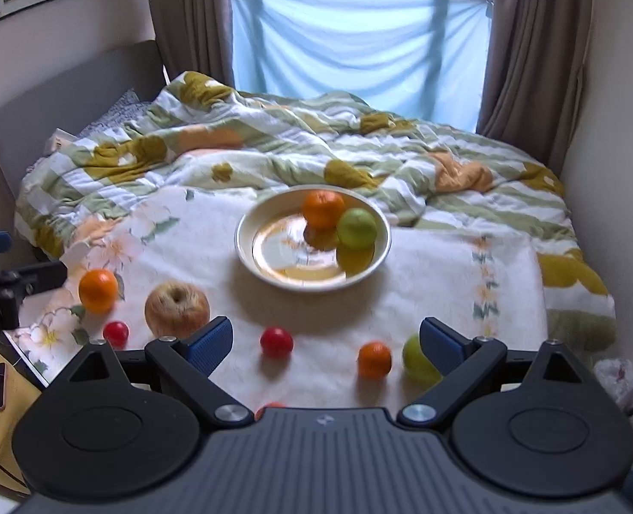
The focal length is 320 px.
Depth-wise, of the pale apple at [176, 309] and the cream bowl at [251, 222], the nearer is the pale apple.
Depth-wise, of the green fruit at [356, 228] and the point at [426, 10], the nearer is the green fruit at [356, 228].
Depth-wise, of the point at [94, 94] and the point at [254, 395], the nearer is the point at [254, 395].
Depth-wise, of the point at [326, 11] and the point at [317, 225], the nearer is the point at [317, 225].
